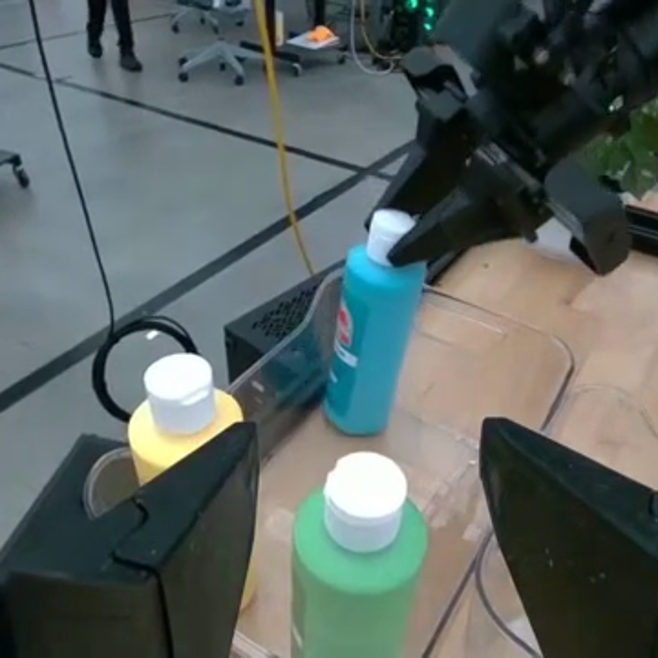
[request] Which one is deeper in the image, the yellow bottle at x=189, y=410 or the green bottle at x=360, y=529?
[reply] The yellow bottle
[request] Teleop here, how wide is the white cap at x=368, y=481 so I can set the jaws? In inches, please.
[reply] Around 1.0 inches
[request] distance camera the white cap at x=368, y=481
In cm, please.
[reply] Around 19.6 centimeters
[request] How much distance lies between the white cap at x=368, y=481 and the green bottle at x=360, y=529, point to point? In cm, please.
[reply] Around 1.5 centimeters
